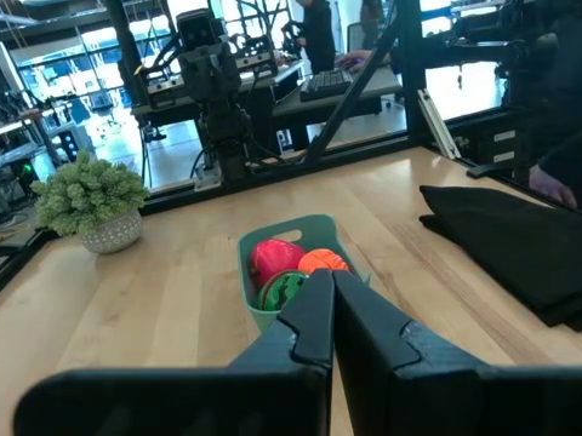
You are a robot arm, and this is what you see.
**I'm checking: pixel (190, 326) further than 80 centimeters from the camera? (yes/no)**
No

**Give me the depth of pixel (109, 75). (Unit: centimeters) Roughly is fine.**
406 centimeters

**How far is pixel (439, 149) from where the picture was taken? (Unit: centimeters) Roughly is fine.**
72 centimeters

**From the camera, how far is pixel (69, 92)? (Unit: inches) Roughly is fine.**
159 inches

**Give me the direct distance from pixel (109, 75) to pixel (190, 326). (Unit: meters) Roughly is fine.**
4.37 meters

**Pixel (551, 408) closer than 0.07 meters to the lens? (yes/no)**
Yes

